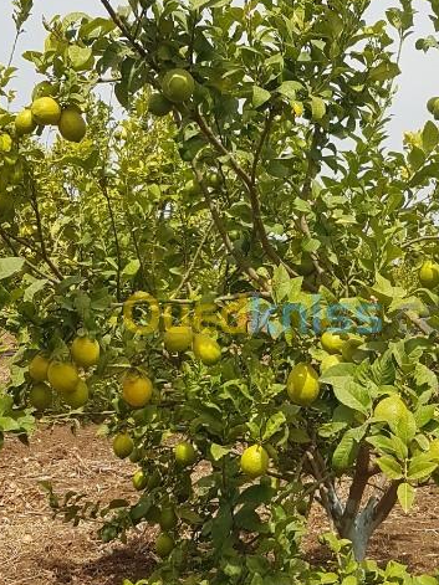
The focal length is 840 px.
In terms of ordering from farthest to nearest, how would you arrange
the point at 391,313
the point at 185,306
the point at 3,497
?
the point at 3,497
the point at 185,306
the point at 391,313

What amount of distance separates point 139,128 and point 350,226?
184 cm

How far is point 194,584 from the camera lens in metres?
2.39

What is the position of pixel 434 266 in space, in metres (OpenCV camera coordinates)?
(0.56, -0.07, 2.16)

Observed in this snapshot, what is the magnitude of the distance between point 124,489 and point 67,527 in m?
0.60

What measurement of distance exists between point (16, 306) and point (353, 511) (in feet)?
4.05

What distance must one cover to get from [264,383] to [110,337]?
1.30ft

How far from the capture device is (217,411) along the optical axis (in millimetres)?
2234

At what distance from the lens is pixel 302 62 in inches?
77.2

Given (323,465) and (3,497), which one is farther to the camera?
(3,497)

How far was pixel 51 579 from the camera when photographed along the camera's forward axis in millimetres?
3858

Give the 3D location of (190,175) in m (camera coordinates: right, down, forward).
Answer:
(-0.08, -0.33, 2.40)

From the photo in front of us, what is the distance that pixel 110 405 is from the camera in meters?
2.74

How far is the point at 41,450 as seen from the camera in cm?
593

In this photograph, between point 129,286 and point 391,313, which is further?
point 129,286

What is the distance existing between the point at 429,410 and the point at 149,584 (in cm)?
159

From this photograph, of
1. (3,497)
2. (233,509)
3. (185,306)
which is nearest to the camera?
(185,306)

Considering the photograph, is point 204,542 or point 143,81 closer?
point 143,81

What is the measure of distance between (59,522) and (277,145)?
9.80ft

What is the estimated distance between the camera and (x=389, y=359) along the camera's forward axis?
62.8 inches

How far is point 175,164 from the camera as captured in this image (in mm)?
2812

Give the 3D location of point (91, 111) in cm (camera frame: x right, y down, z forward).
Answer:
(-45, -65, 309)

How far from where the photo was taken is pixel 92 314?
6.19ft
